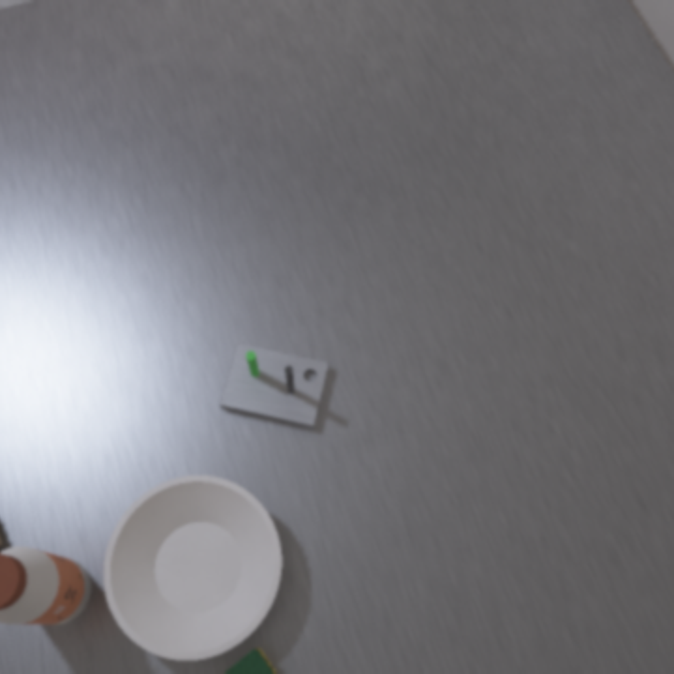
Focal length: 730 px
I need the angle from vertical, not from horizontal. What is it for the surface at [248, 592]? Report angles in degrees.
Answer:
46
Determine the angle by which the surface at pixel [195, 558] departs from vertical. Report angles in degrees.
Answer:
90
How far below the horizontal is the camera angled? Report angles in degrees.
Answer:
68
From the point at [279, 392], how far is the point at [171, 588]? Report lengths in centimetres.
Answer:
15.8
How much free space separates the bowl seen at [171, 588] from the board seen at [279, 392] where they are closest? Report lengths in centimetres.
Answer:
6.0
